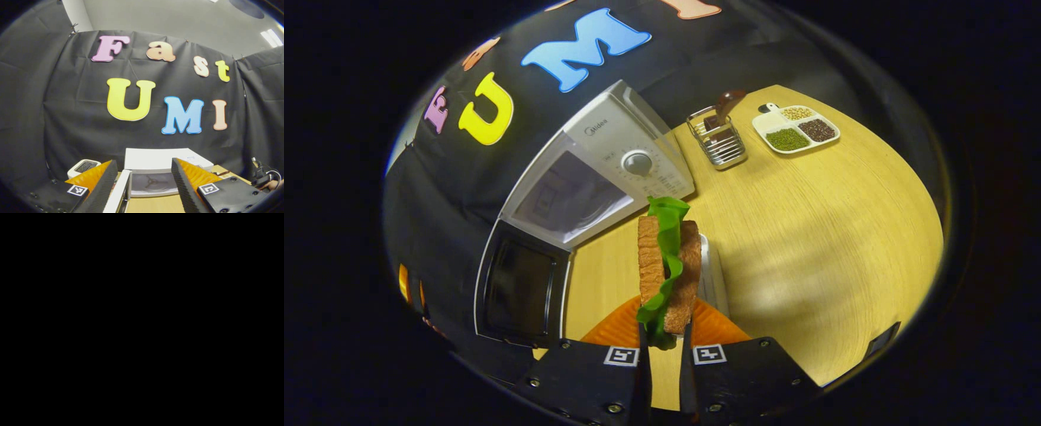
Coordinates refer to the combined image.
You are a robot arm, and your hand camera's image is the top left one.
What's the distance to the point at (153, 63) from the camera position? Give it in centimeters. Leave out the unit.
89.8

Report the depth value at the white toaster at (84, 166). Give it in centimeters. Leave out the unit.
49.0

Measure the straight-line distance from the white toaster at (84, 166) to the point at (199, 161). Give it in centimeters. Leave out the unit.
61.7

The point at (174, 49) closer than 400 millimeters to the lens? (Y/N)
N

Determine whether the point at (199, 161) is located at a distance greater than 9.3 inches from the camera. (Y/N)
Y

